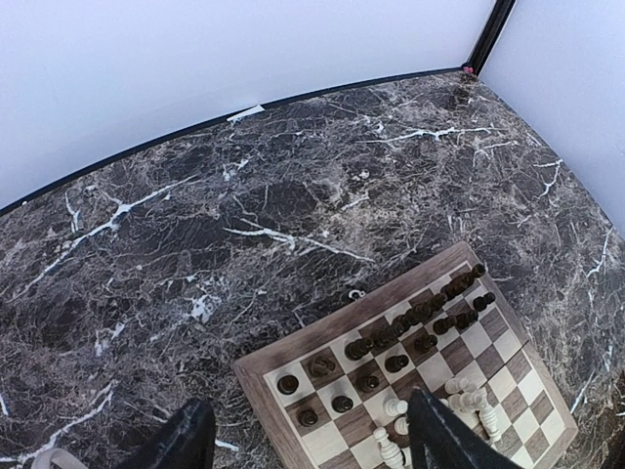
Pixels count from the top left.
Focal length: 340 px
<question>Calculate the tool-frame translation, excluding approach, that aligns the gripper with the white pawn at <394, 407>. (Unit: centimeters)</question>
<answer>7.4 cm right / 15.2 cm down.</answer>
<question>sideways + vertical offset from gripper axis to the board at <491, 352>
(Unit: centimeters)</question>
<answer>19.2 cm right / 14.5 cm down.</answer>
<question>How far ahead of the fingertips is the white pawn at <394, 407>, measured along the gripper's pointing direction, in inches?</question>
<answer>4.4 in.</answer>
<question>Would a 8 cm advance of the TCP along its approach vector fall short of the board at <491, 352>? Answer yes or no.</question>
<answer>Yes.</answer>
